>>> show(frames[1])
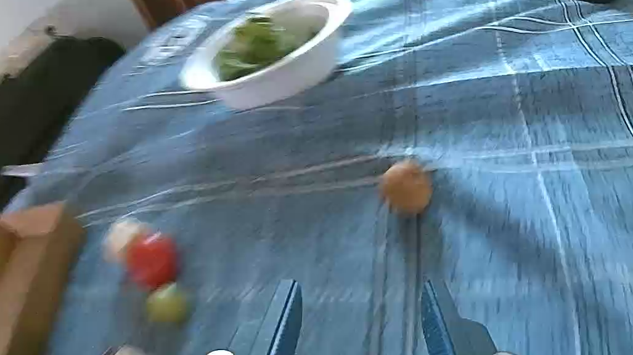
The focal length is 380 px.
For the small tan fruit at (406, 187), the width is three centimetres.
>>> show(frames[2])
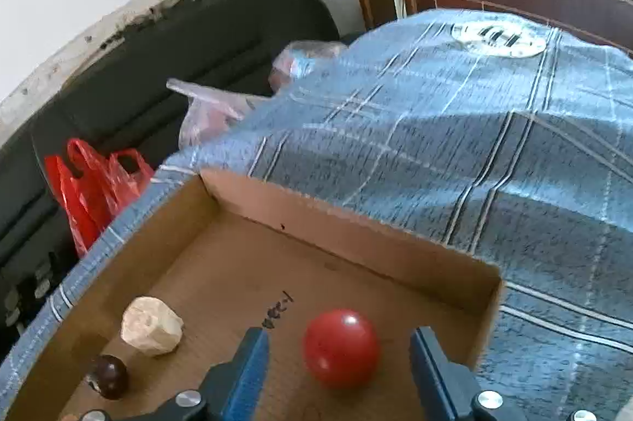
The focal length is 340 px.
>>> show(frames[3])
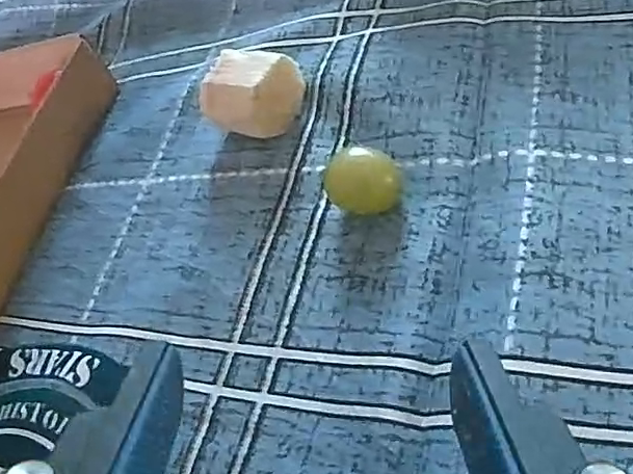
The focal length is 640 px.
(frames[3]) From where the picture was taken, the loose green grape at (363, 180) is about nineteen centimetres away.
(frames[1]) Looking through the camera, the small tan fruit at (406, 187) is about eighteen centimetres away.
